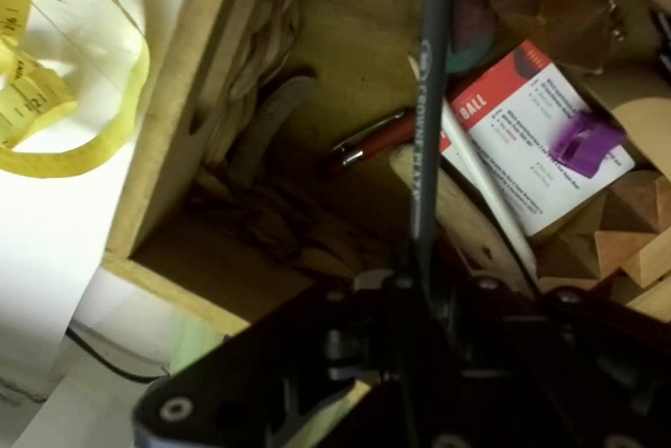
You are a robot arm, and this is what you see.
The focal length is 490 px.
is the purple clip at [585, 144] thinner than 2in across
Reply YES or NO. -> YES
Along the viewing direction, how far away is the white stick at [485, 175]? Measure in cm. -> 24.0cm
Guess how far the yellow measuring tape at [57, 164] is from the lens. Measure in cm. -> 25.8cm
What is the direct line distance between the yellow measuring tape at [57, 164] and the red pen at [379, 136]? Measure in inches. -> 6.7in
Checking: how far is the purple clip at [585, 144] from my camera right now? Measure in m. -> 0.223m
